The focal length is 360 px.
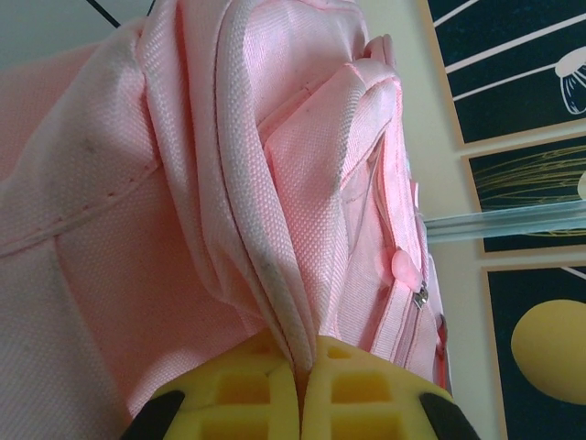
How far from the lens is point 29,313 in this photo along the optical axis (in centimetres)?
7.4

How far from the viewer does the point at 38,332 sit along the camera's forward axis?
74 mm

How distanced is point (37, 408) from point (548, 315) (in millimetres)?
822

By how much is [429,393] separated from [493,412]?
755 millimetres

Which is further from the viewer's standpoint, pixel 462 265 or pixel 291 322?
pixel 462 265

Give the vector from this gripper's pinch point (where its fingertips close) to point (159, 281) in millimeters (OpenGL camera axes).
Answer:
(-36, 19, -1)

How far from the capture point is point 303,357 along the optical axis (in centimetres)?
7.6

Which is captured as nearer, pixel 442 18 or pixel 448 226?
pixel 442 18

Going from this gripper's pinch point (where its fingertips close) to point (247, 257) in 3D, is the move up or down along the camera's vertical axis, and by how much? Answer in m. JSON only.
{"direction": "up", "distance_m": 0.027}

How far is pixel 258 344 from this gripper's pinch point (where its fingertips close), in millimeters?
14

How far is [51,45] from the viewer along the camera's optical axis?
15.1 centimetres

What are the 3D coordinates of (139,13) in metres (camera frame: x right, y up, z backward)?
(-0.082, 0.112, -0.193)

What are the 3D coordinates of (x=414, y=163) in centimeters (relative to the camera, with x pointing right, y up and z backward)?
(22.0, 10.4, -64.6)

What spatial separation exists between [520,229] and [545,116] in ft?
1.018

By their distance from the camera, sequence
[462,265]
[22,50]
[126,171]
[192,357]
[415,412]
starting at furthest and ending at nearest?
[462,265] → [22,50] → [192,357] → [126,171] → [415,412]

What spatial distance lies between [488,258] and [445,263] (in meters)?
0.087

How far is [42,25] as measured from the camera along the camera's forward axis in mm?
149

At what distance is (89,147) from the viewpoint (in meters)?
0.077

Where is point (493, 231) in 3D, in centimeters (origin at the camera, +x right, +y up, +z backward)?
(43.6, -2.0, -77.7)

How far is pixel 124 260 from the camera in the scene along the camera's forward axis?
0.087m

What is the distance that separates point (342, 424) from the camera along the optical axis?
0.058m

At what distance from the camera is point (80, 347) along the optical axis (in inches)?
3.07

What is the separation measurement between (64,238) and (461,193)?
29.80 inches

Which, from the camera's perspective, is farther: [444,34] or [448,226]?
[448,226]

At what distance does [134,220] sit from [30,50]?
0.367ft

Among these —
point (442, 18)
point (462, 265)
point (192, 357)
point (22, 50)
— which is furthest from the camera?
point (462, 265)

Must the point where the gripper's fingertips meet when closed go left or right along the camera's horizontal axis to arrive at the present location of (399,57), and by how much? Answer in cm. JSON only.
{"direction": "right", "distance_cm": 13.4}
